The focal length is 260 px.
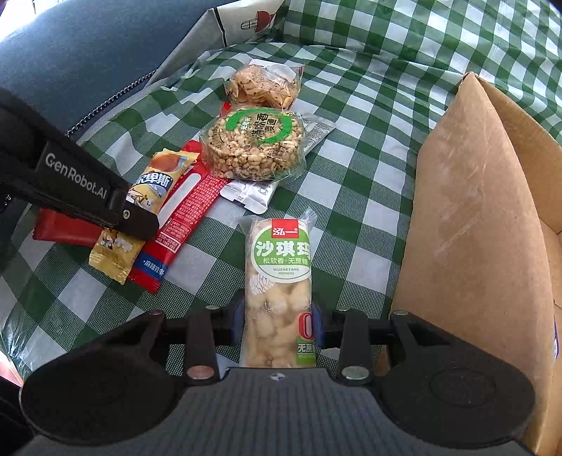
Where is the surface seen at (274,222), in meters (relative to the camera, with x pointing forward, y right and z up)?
(0.151, -0.002, 0.007)

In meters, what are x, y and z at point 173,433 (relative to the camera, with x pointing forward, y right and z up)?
(0.036, -0.020, -0.038)

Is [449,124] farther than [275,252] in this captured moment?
Yes

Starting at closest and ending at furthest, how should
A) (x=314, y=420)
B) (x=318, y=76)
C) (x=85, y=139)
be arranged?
(x=314, y=420) < (x=85, y=139) < (x=318, y=76)

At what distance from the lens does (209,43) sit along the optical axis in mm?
312

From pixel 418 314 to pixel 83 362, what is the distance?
0.16 metres

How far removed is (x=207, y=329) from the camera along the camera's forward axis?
80mm

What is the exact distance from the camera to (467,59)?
285mm

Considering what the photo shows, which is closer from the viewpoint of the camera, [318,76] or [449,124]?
[449,124]

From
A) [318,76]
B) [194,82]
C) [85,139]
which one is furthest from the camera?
[318,76]

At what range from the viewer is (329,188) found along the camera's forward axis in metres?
0.23

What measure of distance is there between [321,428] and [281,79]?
0.957 ft

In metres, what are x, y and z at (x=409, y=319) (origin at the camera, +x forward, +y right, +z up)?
(0.083, 0.047, -0.031)

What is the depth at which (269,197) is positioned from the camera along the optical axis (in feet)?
0.67

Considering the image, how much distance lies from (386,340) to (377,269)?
0.12 metres

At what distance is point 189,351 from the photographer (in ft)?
0.21

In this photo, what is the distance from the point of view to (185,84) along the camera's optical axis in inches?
11.10

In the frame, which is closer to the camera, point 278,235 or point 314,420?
point 314,420

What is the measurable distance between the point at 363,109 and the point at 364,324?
309 millimetres

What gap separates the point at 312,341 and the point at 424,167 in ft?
0.72

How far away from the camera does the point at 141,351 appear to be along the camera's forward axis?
0.06m

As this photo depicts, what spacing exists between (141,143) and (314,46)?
373mm

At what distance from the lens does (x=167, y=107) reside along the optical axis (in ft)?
0.83
